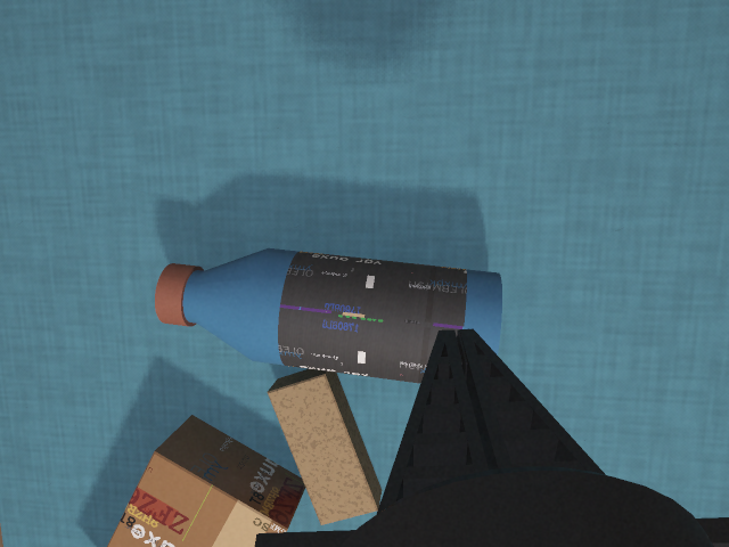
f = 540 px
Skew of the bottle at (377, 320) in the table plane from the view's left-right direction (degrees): 5
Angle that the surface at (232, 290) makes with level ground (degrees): 36
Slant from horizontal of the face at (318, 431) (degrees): 0
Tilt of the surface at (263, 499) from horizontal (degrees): 90
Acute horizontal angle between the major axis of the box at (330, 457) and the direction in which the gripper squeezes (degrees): 72
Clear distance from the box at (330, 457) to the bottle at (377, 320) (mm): 7
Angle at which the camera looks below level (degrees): 77
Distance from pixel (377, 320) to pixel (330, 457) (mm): 94
